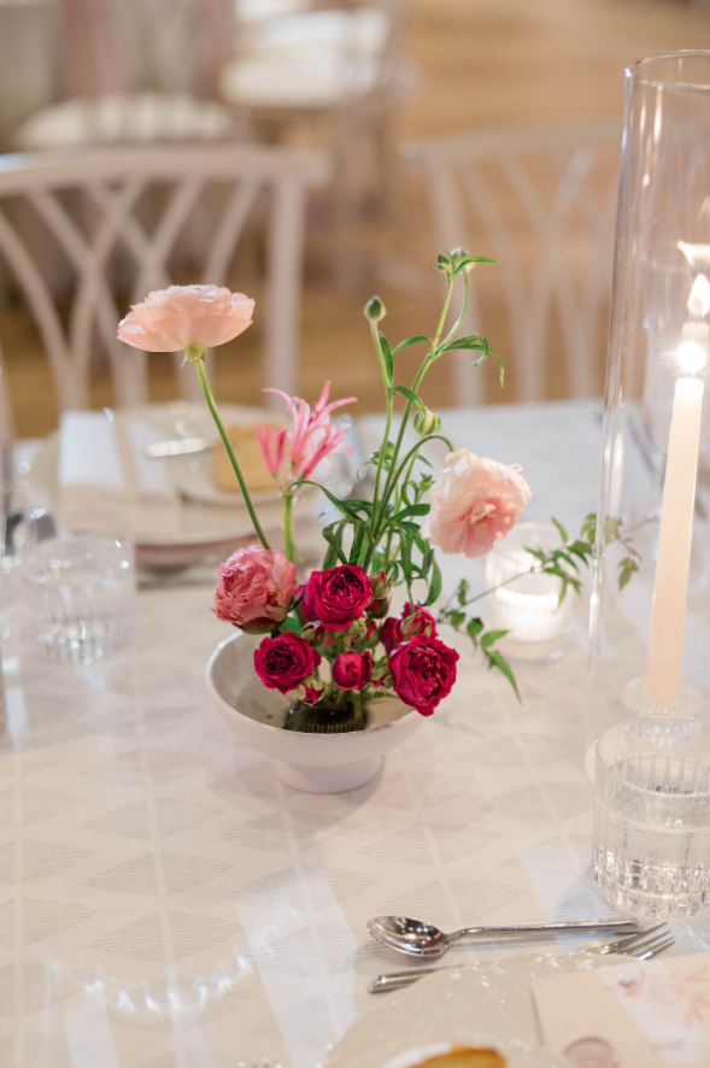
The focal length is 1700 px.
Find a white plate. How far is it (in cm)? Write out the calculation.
Pixel: (192, 512)
Edge pixels: (30, 467), (339, 491)
Span in pixels = sqrt((339 - 30)^2 + (491 - 467)^2) = 310 px
True span ≈ 24.5 cm
Distance from the camera = focal length * true span / span in pixels = 1700 * 24.5 / 310 = 134.4 cm
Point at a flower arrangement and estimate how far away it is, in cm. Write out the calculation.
Pixel: (364, 535)
Edge pixels: (238, 293), (422, 713)
Span in pixels = sqrt((422 - 238)^2 + (713 - 293)^2) = 459 px
True span ≈ 25.9 cm
Distance from the camera = focal length * true span / span in pixels = 1700 * 25.9 / 459 = 95.9 cm
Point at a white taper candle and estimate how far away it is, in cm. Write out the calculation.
Pixel: (675, 543)
Edge pixels: (661, 702), (690, 379)
Span in pixels = sqrt((690 - 661)^2 + (702 - 379)^2) = 324 px
True span ≈ 19.3 cm
Distance from the camera = focal length * true span / span in pixels = 1700 * 19.3 / 324 = 101.3 cm
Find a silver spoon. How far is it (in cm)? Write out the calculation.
Pixel: (440, 940)
Edge pixels: (373, 936), (640, 928)
Span in pixels = sqrt((640 - 373)^2 + (936 - 928)^2) = 267 px
True span ≈ 14.9 cm
Distance from the camera = focal length * true span / span in pixels = 1700 * 14.9 / 267 = 94.9 cm
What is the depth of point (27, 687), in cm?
116.8
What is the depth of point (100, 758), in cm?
109.7
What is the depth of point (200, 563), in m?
1.312
